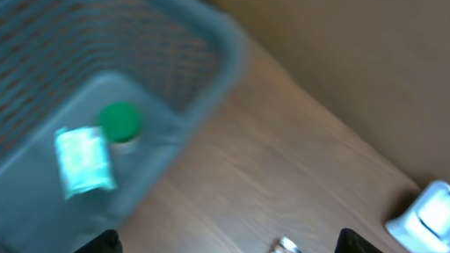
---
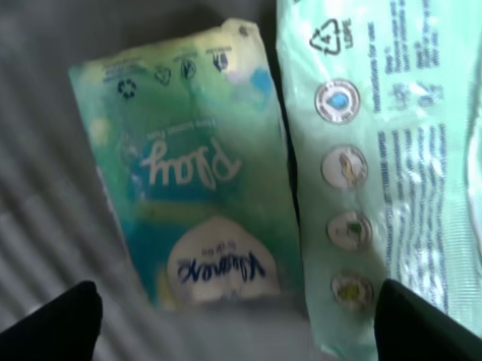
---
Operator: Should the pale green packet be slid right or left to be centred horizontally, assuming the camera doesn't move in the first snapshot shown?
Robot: right
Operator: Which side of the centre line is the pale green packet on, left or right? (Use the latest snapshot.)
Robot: right
